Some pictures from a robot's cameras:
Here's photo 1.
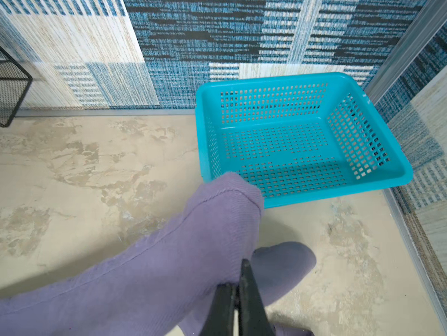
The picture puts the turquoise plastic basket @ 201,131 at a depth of 0.34 meters.
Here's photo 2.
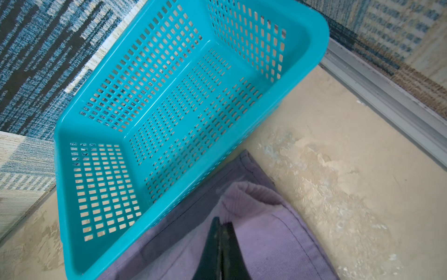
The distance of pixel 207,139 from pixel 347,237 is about 0.21 meters.
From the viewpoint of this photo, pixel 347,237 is 0.17 meters away.
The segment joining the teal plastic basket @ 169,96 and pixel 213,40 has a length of 0.13 meters.
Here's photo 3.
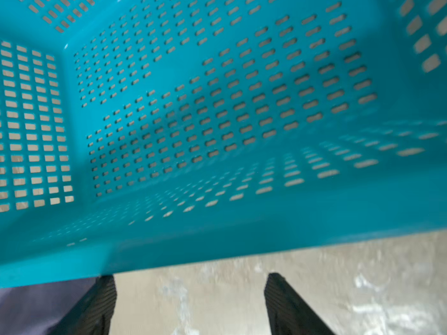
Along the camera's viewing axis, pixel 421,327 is 0.14 meters out.
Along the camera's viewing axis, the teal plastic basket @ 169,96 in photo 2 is 0.32 meters out.
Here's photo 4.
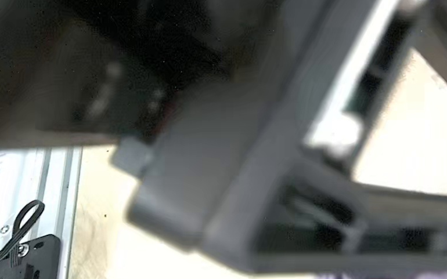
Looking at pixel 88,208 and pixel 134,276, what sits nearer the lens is pixel 134,276.
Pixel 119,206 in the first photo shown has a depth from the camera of 0.39 meters.
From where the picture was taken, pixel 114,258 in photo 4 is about 0.48 meters away.
